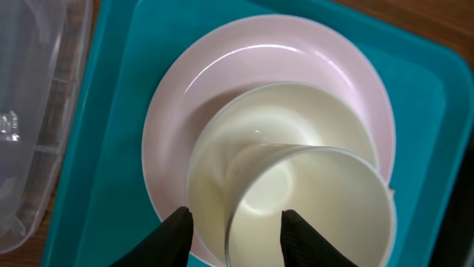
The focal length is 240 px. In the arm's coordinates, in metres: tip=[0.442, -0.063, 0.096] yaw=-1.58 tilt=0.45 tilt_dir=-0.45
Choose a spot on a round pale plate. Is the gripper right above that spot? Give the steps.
Round pale plate: at (265, 49)
Going straight down, the gripper lands at: (213, 174)
Gap right in the image ~ 0.035 m
Gap up in the image ~ 0.088 m
Image right, in the arm's axes = (cos(yaw), sin(yaw)) = (cos(-1.58), sin(-1.58)) = (-0.009, -1.000)
Image up, in the arm's axes = (-sin(yaw), cos(yaw)) = (1.000, -0.009)
Move = gap right * image right + gap up * image up = 0.035 * (-0.009, -1.000) + 0.088 * (1.000, -0.009) = (0.088, -0.036) m
Target = tip + move = (0.442, -0.063) + (0.088, -0.036) = (0.530, -0.099) m
Length of the move = sqrt(0.088**2 + (-0.036)**2) = 0.095 m
Lined up (within 0.02 m)? 0.095 >= 0.02, so no
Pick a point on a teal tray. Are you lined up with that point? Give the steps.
Teal tray: at (147, 29)
Going straight down, the gripper lands at: (213, 174)
Gap right in the image ~ -0.046 m
Gap up in the image ~ 0.102 m
Image right, in the arm's axes = (cos(yaw), sin(yaw)) = (cos(-1.58), sin(-1.58)) = (-0.009, -1.000)
Image up, in the arm's axes = (-sin(yaw), cos(yaw)) = (1.000, -0.009)
Move = gap right * image right + gap up * image up = -0.046 * (-0.009, -1.000) + 0.102 * (1.000, -0.009) = (0.102, 0.045) m
Target = tip + move = (0.442, -0.063) + (0.102, 0.045) = (0.544, -0.018) m
Length of the move = sqrt(0.102**2 + 0.045**2) = 0.111 m
Lined up (within 0.02 m)? 0.111 >= 0.02, so no
